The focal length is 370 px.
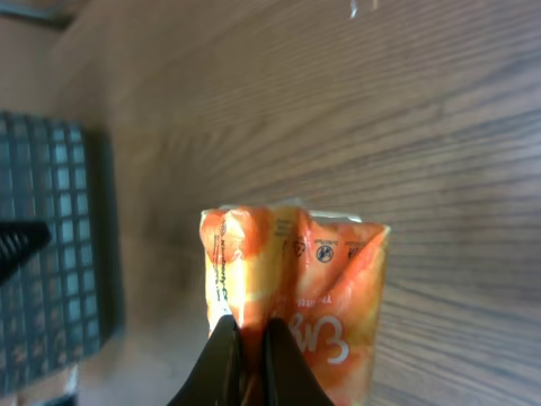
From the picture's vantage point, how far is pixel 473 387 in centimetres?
20.4

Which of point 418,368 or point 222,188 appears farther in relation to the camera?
point 222,188

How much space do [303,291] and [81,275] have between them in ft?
1.60

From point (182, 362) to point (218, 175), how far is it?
0.24 meters

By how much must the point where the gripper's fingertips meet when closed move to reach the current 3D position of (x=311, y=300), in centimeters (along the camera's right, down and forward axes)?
(1.5, -0.6, 1.1)

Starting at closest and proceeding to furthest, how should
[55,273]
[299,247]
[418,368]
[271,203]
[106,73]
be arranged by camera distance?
[299,247]
[418,368]
[271,203]
[55,273]
[106,73]

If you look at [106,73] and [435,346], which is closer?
[435,346]

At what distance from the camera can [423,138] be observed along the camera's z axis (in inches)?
8.43

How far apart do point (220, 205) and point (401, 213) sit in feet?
0.61

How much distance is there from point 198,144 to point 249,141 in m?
0.08

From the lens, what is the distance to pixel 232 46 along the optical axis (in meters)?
0.33

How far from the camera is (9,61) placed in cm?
71.7

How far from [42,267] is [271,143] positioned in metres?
0.36

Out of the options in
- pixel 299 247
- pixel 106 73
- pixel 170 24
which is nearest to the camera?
pixel 299 247

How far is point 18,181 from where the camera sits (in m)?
0.44

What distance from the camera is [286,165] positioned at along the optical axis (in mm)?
292

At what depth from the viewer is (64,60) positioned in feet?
2.26

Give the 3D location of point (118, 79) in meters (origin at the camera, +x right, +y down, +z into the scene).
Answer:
(-0.216, -0.176, 0.512)

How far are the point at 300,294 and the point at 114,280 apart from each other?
521mm

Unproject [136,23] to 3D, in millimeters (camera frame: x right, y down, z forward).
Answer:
(-172, -232, 462)

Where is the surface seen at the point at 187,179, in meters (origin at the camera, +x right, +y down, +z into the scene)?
(-0.091, -0.025, 0.398)

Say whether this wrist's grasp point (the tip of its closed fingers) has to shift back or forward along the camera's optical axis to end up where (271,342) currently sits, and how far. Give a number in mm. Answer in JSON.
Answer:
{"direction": "back", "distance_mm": 17}

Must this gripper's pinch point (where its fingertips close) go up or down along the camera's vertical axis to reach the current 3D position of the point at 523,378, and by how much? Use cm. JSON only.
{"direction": "down", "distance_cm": 5.4}

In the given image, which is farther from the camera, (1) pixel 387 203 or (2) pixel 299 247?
(1) pixel 387 203

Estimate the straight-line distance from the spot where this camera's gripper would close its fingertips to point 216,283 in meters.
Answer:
0.02

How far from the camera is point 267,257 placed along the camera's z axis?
9.1 cm

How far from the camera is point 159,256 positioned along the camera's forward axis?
456mm
